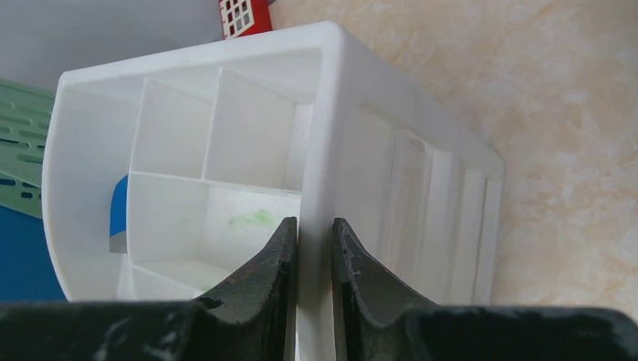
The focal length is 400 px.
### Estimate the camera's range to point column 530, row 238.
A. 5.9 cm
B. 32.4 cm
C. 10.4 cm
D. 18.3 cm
B. 32.4 cm

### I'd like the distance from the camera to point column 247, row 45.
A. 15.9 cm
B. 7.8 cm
A. 15.9 cm

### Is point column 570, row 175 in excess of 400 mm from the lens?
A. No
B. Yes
A. No

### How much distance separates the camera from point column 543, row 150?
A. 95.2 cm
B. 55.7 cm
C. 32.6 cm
C. 32.6 cm

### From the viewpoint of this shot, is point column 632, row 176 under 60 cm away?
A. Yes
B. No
A. Yes

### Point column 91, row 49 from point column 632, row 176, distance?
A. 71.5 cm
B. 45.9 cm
A. 71.5 cm

